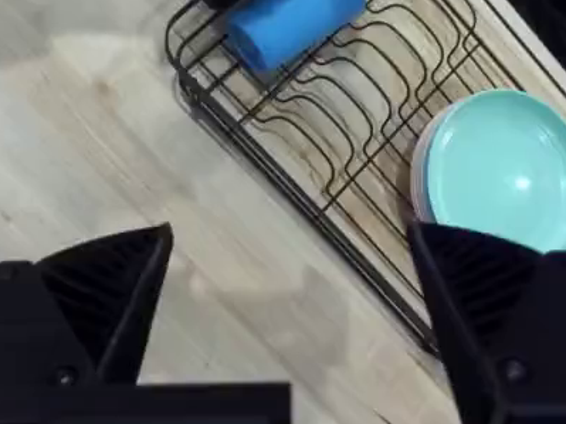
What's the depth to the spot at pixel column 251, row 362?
451 mm
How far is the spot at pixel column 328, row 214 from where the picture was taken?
483 mm
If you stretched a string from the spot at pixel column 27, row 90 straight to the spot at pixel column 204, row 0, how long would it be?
164 mm
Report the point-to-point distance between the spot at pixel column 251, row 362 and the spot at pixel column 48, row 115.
268 mm
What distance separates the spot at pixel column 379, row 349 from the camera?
483 mm
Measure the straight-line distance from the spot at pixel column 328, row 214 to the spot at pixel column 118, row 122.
204 mm
